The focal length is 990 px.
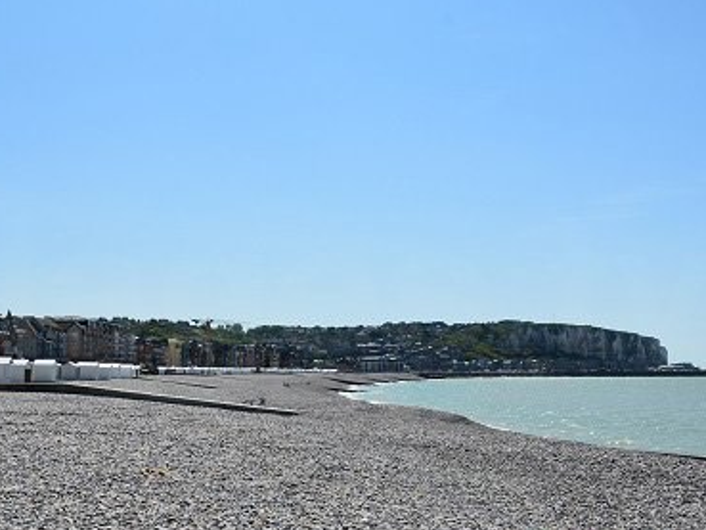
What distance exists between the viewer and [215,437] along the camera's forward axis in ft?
97.0

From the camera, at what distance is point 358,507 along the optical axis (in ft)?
55.9

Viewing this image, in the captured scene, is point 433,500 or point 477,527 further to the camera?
point 433,500

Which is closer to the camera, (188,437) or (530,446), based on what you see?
(188,437)

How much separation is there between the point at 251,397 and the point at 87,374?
13.0 m

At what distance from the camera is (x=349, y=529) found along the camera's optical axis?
1478 cm

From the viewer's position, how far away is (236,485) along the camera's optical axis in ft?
62.1

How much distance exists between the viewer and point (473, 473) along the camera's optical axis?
2526cm

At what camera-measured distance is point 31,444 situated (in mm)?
24418

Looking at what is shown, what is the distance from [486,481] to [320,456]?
462cm

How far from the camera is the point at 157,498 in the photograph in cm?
1660

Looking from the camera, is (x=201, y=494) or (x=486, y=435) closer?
(x=201, y=494)

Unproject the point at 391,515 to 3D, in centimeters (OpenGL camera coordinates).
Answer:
(63, -416, -1644)

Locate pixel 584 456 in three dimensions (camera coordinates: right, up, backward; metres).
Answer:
(7.70, -6.41, -33.69)

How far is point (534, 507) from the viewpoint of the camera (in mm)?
19496

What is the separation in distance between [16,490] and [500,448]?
21.2 metres

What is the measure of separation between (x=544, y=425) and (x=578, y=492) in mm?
41402

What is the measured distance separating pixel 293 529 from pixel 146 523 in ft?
7.07

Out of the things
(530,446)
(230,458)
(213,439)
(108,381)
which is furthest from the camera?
(108,381)

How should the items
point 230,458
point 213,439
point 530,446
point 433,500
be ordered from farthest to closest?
point 530,446
point 213,439
point 230,458
point 433,500

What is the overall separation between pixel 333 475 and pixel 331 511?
5.41 metres

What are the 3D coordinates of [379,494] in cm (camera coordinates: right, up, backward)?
(51, -442, -1906)

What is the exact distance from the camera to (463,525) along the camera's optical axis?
1603 centimetres
